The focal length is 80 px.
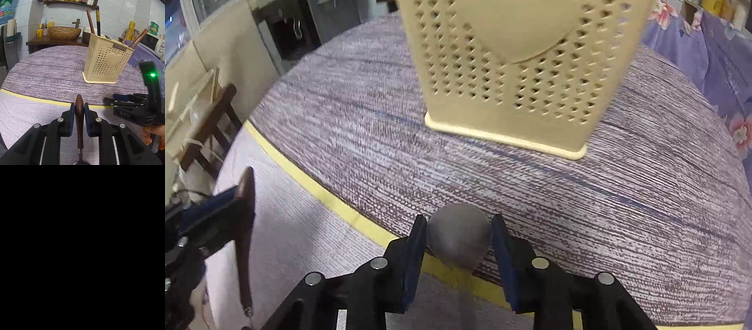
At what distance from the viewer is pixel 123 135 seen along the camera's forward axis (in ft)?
0.164

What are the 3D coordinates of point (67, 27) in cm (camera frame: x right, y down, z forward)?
(-19.6, -77.2, 86.7)

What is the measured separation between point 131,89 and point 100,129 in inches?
12.04

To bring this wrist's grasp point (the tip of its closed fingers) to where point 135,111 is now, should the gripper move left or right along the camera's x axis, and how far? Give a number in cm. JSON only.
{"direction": "right", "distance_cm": 9.2}

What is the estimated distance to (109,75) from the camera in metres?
0.264

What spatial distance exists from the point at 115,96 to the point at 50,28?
33.44 inches

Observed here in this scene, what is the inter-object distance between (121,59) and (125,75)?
0.196 meters

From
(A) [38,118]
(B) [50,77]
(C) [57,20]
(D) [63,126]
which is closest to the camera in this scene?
(D) [63,126]

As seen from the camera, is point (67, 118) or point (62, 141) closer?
point (67, 118)

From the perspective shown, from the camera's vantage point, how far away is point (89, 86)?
25.2 centimetres

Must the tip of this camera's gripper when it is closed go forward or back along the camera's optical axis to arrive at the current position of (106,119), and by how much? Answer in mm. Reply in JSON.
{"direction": "forward", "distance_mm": 45}

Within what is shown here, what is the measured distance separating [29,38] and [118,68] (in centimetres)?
92.6

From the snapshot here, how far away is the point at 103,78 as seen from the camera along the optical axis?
26.9 cm

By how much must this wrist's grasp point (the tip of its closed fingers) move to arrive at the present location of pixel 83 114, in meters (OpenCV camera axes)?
(0.006, 0.009, -0.017)

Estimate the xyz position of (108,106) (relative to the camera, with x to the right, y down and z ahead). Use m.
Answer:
(0.075, 0.069, 0.206)

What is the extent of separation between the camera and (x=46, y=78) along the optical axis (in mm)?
237

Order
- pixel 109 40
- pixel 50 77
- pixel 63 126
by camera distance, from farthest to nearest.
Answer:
1. pixel 50 77
2. pixel 109 40
3. pixel 63 126

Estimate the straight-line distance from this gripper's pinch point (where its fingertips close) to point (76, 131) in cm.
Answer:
6.5

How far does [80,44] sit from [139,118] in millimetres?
764

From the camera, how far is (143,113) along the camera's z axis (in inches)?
3.38

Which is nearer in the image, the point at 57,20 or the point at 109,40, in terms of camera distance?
the point at 109,40

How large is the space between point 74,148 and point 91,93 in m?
0.157

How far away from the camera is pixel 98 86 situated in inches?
10.28

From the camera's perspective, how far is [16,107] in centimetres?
13.7

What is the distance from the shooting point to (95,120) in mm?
76

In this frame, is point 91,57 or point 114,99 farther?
point 91,57

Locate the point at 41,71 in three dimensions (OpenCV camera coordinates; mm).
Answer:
(-155, -44, 261)
